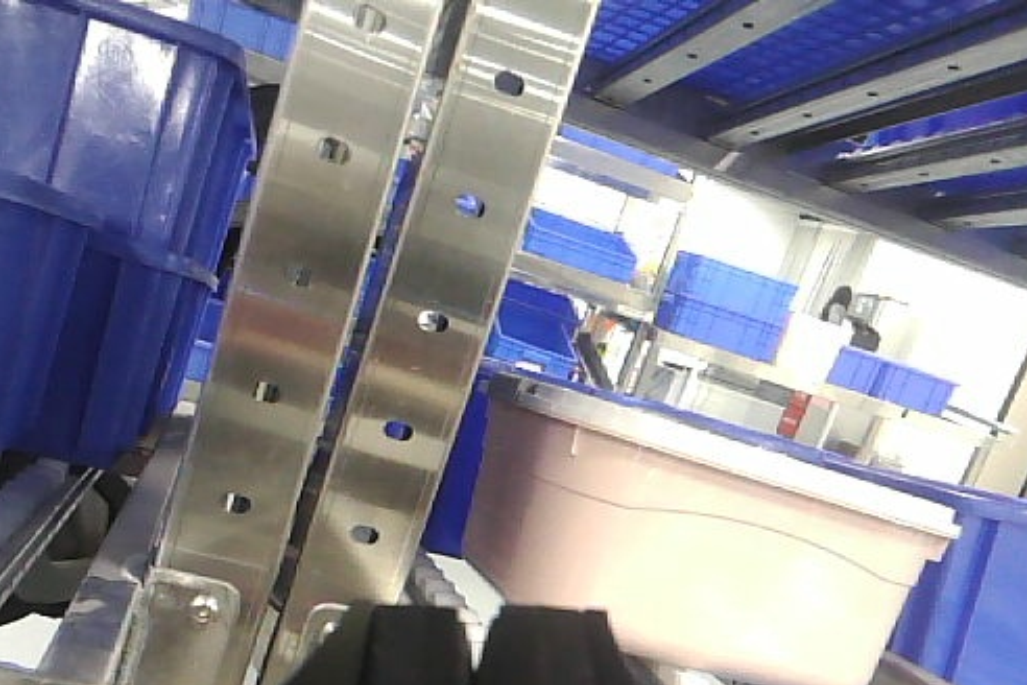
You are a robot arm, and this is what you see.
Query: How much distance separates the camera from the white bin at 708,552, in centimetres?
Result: 66.5 centimetres
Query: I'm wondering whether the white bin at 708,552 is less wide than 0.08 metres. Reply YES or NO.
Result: NO
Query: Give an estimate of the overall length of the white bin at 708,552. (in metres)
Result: 0.309 metres
